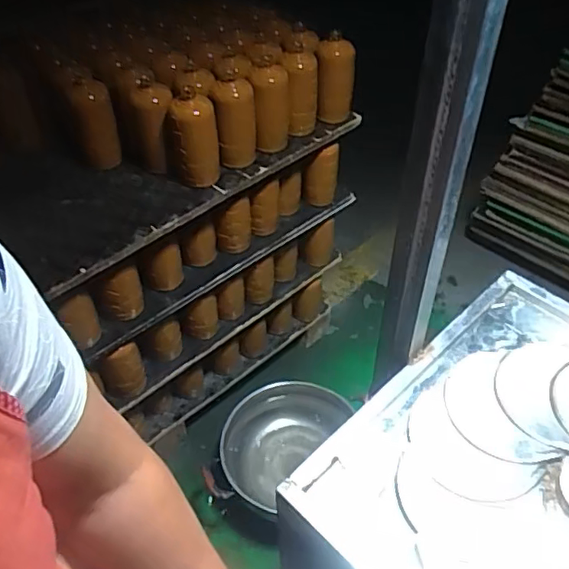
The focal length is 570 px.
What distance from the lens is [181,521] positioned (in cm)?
46.8

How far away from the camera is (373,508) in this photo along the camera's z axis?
695mm

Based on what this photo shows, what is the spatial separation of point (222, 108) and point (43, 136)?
1.350ft

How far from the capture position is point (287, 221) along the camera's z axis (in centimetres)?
130.4

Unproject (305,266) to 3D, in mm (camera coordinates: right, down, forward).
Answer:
(54, -46, 1468)

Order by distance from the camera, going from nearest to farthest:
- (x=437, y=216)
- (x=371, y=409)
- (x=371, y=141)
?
(x=437, y=216) → (x=371, y=409) → (x=371, y=141)

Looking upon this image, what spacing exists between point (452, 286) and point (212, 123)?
3.584 ft

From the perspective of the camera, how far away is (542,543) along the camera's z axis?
2.164 feet

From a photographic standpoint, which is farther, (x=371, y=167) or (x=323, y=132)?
(x=371, y=167)

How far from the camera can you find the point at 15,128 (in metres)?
1.180

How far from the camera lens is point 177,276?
1.143 metres

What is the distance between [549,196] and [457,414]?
1077mm

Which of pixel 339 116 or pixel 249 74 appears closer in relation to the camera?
pixel 249 74

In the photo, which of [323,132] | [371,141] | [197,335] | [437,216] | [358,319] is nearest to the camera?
[437,216]

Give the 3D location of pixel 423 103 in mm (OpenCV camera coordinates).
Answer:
(323, -421, 1323)

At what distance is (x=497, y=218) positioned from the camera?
5.948 feet

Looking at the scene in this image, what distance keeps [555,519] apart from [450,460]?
5.27 inches

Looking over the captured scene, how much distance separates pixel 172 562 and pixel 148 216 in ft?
2.231

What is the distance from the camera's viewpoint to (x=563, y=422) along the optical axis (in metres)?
0.764

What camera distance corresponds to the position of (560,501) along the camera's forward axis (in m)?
0.690

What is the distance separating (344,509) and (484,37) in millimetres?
538

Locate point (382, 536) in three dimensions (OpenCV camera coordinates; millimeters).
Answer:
(115, 297, 671)

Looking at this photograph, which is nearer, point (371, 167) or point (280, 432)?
point (280, 432)
